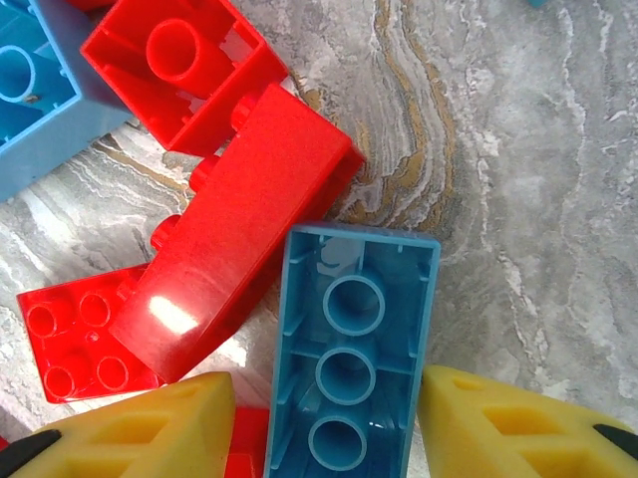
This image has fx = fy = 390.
The camera sees the red brick at (x=239, y=248) at a depth of 7.6 cm.
The upturned blue brick at (x=355, y=349) lies at roughly 8.3 cm from the camera.
From the lens, the point at (x=587, y=240) is about 9.2 cm away.
The depth of the point at (x=211, y=346) is 8.9 cm.
Between the point at (x=171, y=413) and the point at (x=326, y=85), the nearer to the camera turns out to be the point at (x=171, y=413).
